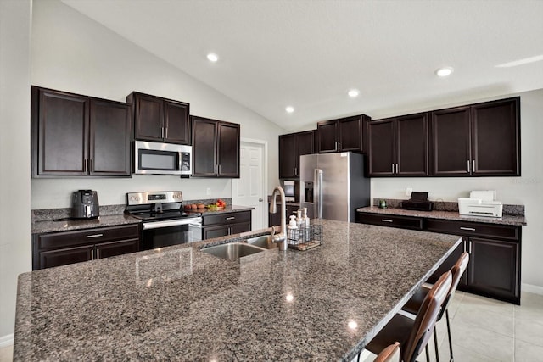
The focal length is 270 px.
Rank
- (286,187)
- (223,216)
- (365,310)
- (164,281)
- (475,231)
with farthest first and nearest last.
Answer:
(286,187)
(223,216)
(475,231)
(164,281)
(365,310)

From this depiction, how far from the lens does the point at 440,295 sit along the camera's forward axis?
1.09 metres

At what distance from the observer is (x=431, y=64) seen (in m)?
2.93

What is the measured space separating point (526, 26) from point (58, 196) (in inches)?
191

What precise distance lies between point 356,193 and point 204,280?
327cm

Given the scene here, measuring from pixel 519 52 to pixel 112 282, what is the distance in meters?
3.76

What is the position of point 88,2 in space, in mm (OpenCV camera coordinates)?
(-2036, -1994, 2969)

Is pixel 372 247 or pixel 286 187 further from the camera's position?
pixel 286 187

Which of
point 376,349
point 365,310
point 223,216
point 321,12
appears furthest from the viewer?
point 223,216

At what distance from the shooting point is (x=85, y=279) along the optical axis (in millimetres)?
1139

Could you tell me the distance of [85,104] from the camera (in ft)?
9.39

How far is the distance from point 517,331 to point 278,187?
2.60 meters

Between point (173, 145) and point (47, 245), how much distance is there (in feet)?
5.61

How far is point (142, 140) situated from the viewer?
10.8 feet

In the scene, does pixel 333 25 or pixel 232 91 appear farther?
pixel 232 91

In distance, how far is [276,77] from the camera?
380 cm

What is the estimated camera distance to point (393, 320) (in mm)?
1501

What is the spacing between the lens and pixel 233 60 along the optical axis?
356 centimetres

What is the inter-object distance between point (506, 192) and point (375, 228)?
217 cm

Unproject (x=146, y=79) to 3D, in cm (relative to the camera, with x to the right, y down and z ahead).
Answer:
(-173, -140, 368)

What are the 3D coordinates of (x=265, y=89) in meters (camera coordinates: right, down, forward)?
(-0.09, -1.44, 4.19)

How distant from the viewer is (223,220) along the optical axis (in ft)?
12.5

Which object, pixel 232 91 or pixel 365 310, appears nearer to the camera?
pixel 365 310
